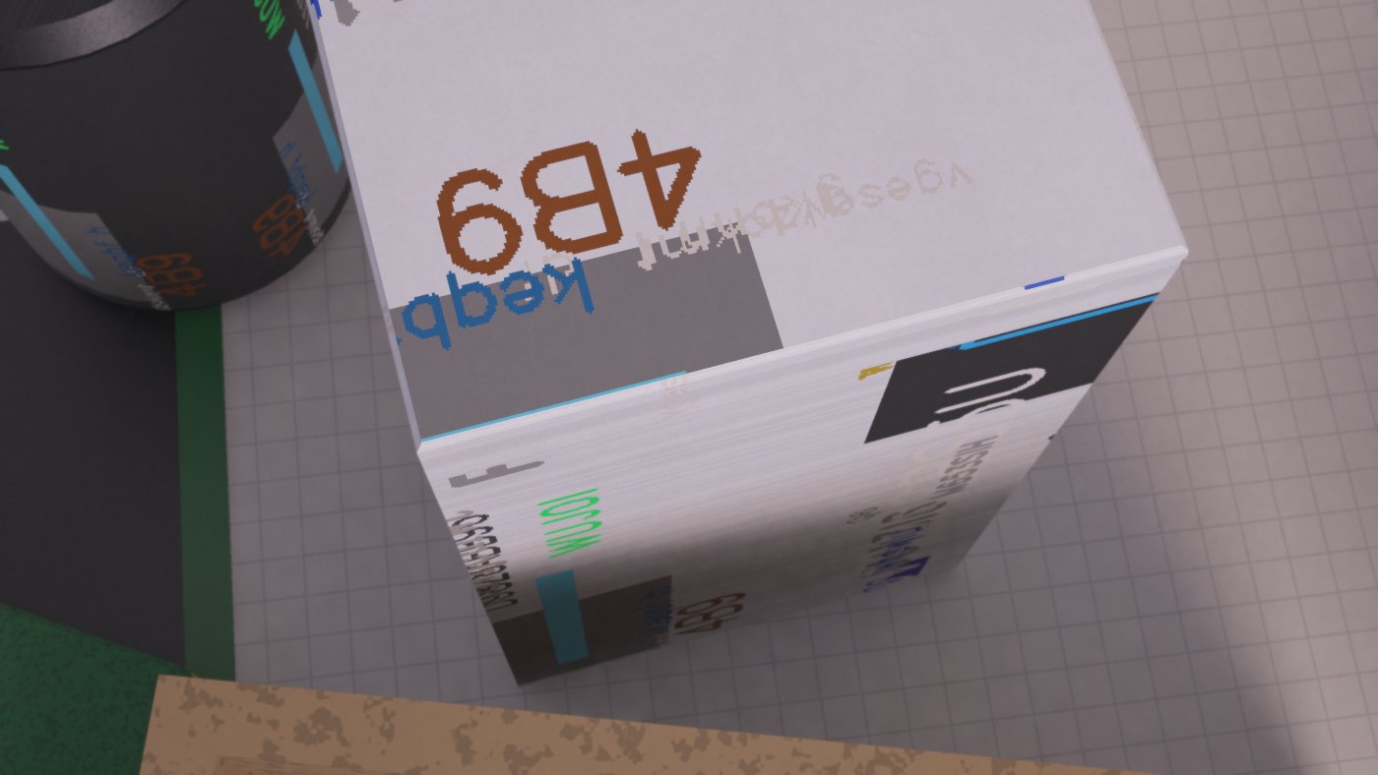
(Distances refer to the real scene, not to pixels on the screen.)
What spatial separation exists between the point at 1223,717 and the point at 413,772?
18.7 centimetres

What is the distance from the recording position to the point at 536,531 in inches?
9.38

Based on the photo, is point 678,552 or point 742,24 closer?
point 742,24

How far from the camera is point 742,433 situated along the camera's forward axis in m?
0.22

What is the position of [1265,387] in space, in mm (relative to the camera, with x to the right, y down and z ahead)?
(119, 0, 369)

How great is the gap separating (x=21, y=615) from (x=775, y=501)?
148mm

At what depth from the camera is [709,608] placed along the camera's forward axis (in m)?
0.32

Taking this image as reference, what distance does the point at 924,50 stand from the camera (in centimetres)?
20.9

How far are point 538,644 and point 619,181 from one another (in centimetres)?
12.9

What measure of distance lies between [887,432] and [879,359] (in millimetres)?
34

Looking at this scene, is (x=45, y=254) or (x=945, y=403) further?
(x=45, y=254)

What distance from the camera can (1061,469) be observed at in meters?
0.36

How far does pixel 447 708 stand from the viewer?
0.741 feet

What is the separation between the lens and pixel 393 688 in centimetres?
34.6

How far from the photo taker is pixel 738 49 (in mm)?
209

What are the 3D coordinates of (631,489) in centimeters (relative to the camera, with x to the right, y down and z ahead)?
(-0.7, 1.3, 23.2)

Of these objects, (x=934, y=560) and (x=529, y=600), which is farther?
(x=934, y=560)

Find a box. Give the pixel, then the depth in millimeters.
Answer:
(735, 286), 199 millimeters
